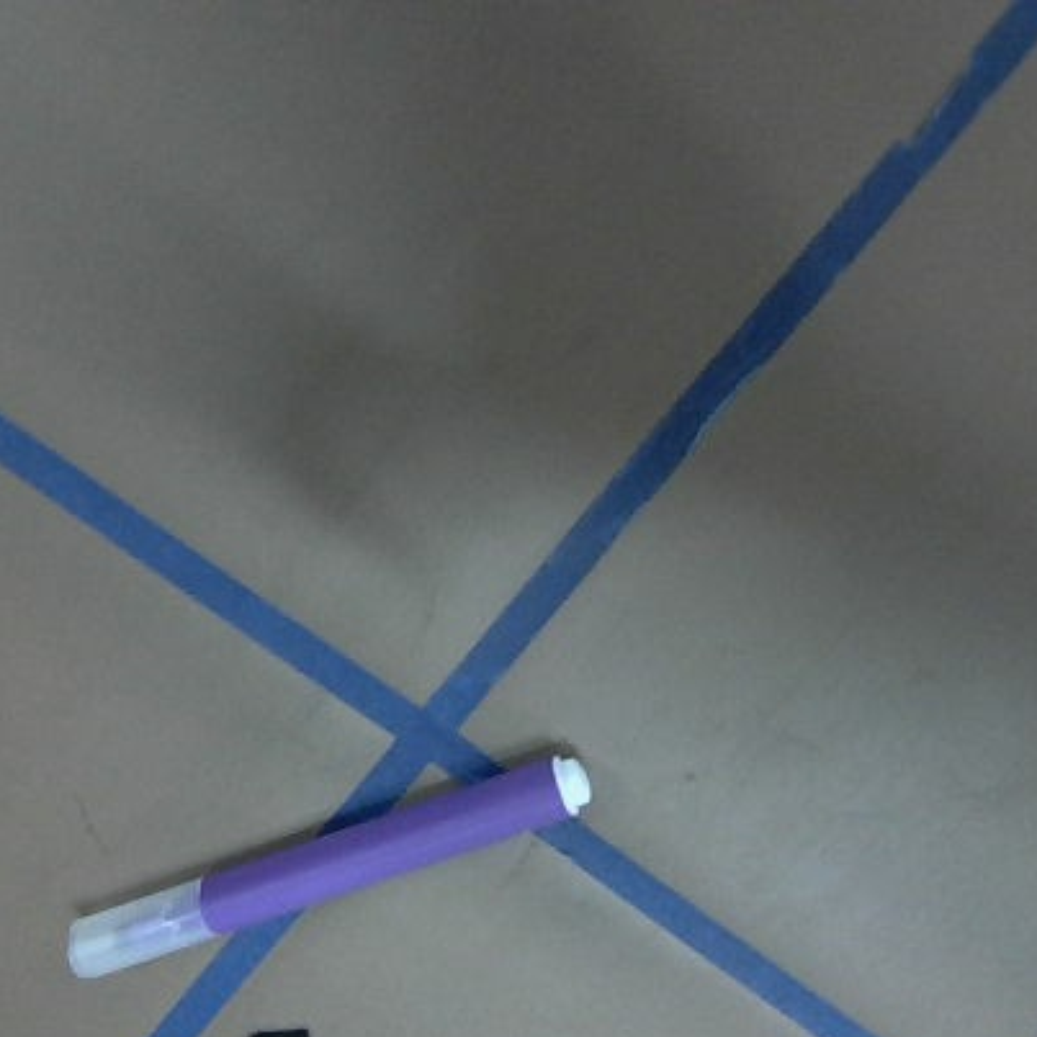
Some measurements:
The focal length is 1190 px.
**What is the distance between the camera and the purple pen? Answer in a sentence.**
The purple pen sits 28.0cm from the camera.

**How much is the width of the purple pen? Answer in a sentence.**
The physical width of the purple pen comes out to 1.5cm.

**Tell me how long the purple pen is, end to end. Answer in a sentence.**
Physically, the purple pen is about 13.7cm in length.

